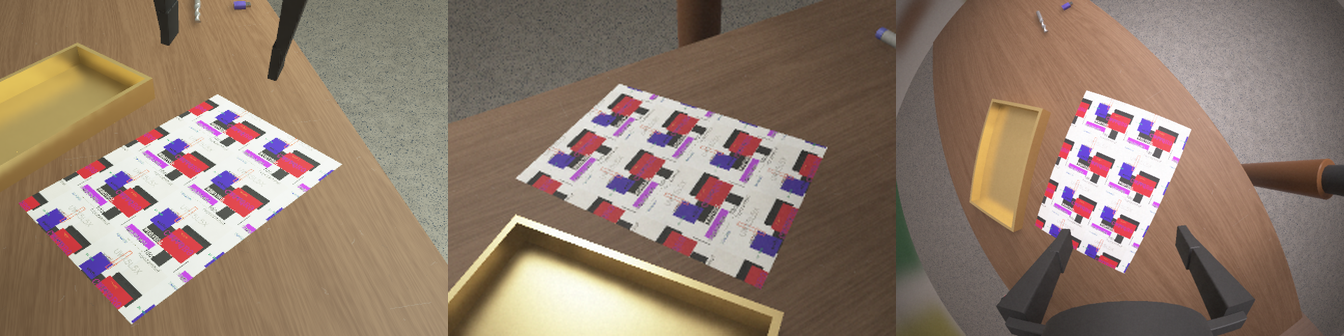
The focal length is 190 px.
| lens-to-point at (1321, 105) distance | 38 inches. |
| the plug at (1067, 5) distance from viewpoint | 14 inches. |
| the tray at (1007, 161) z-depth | 15 inches. |
